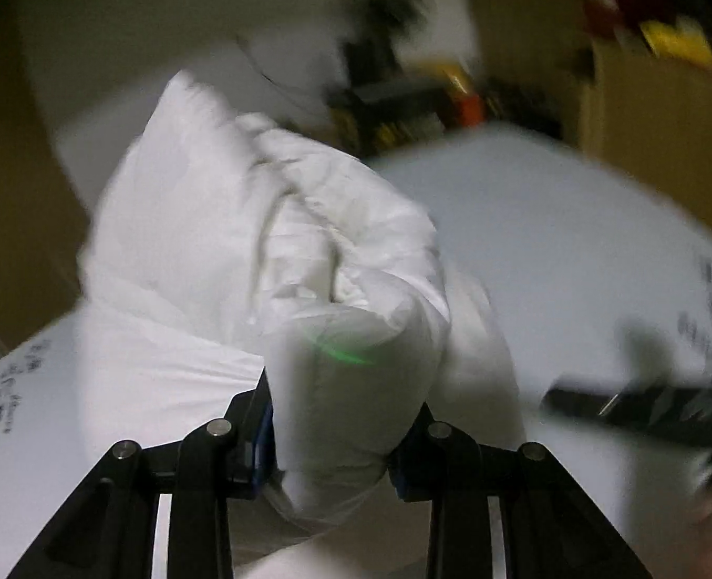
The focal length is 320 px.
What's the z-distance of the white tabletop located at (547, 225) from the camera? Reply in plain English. The range from the camera to the white tabletop located at (547, 225) is 32.1 cm.
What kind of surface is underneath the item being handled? It is a pale, smooth tabletop with some dark handwriting on it.
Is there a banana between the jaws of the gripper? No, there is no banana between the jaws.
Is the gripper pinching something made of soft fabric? Yes, the gripper's jaws are closed around a bunched-up piece of soft fabric.
